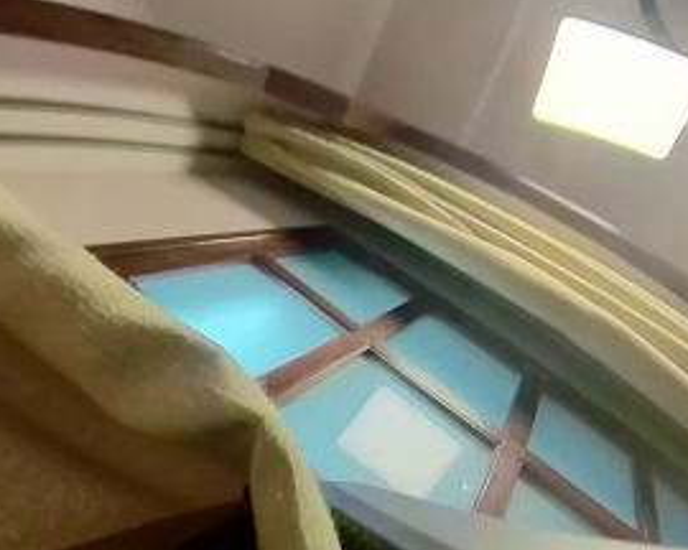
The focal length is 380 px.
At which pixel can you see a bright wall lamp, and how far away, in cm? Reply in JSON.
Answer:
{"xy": [620, 82], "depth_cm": 83.5}

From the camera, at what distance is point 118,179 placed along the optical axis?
75.5 cm

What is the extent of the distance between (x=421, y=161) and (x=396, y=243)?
0.48 m

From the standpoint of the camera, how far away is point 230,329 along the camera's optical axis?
0.50 metres

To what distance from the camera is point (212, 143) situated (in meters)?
1.01

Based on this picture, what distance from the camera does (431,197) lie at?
849 millimetres

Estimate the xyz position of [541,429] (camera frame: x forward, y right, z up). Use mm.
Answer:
(588, 335, -253)

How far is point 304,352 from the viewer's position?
20.52 inches

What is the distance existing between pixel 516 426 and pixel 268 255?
1.743 ft

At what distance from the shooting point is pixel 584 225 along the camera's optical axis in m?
1.04

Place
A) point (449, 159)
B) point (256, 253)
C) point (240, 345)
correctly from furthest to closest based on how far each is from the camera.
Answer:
point (449, 159) → point (256, 253) → point (240, 345)

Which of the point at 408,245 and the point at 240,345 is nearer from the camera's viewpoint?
the point at 240,345

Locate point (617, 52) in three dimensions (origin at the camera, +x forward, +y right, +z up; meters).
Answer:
(0.792, 0.687, 0.552)

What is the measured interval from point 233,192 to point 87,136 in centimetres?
37.2

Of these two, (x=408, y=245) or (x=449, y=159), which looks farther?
(x=449, y=159)

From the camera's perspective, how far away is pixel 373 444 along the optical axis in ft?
1.39

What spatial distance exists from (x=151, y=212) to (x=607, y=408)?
3.257ft

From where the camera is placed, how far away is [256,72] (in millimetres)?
844
